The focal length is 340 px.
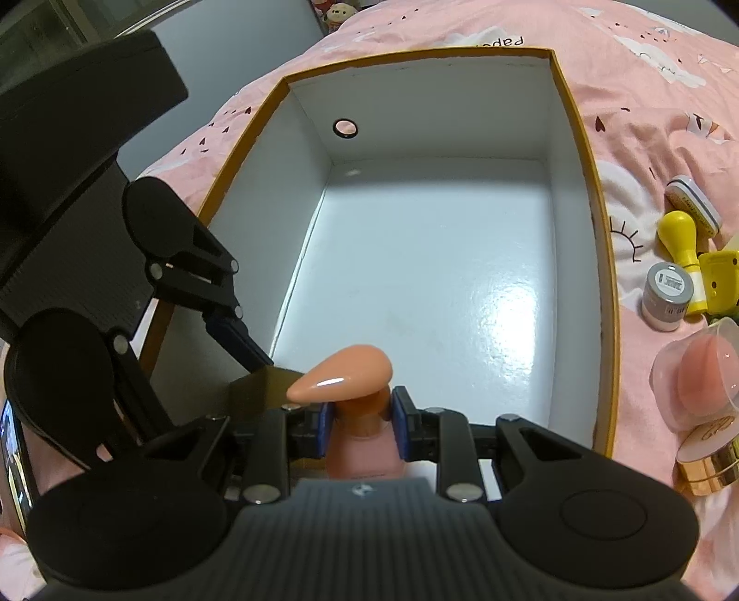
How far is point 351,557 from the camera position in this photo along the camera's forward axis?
0.126ft

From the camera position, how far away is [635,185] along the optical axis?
0.707 ft

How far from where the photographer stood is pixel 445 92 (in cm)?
22.4

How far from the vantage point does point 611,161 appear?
22.9cm

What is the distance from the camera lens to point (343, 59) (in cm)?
49.5

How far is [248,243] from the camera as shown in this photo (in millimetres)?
234

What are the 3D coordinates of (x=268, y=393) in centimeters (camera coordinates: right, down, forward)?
(-5.6, 4.7, 19.3)

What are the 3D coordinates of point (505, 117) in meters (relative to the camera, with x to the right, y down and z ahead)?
(0.113, -0.155, 0.229)

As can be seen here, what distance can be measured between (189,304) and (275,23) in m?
1.897

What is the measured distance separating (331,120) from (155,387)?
0.256 metres

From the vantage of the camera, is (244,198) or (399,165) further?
(399,165)

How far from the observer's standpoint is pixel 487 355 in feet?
0.706

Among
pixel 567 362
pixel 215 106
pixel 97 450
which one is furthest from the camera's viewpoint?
pixel 215 106

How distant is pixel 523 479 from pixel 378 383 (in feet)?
0.244

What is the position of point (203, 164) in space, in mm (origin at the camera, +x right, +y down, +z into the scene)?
(-185, -169, 342)

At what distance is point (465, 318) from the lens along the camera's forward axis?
231 millimetres

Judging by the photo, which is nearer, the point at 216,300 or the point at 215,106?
the point at 216,300

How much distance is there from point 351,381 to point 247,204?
16.7cm

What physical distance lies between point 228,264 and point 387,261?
0.128 meters

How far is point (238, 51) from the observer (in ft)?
3.913

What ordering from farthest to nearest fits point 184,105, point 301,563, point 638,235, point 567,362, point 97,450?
point 184,105
point 638,235
point 567,362
point 97,450
point 301,563

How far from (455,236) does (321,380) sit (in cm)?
18.2

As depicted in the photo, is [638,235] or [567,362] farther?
[638,235]
